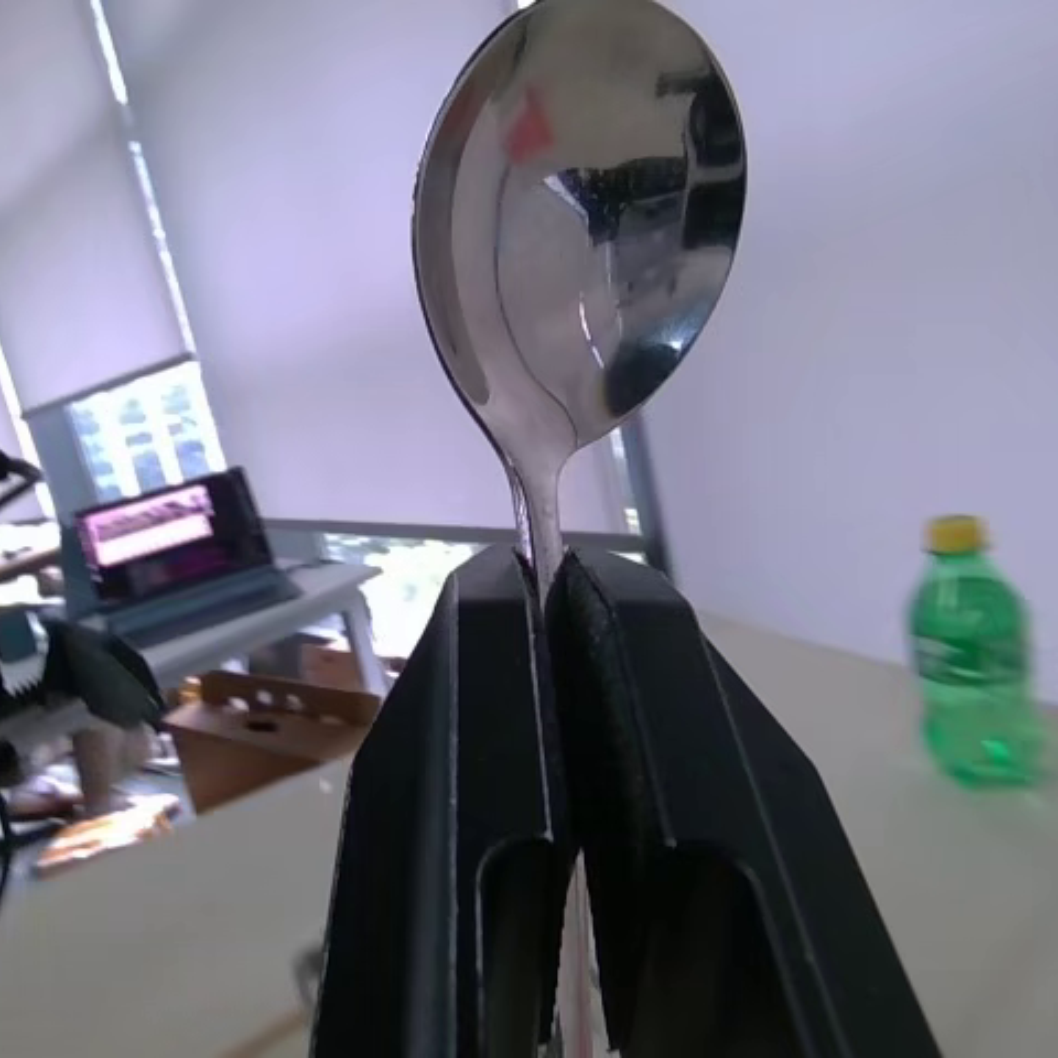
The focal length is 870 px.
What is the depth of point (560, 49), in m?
0.103
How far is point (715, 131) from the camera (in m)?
0.103
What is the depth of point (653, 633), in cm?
7.3
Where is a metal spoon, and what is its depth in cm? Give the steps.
Pixel: (583, 221)
Edge pixels: (416, 210), (692, 348)
Span in the image = √((692 − 416)² + (348 − 210)²) = 309 px
Actual span ≈ 3.9 cm
Depth = focal length × actual span / span in the image = 870 × 3.9 / 309 = 11.0 cm
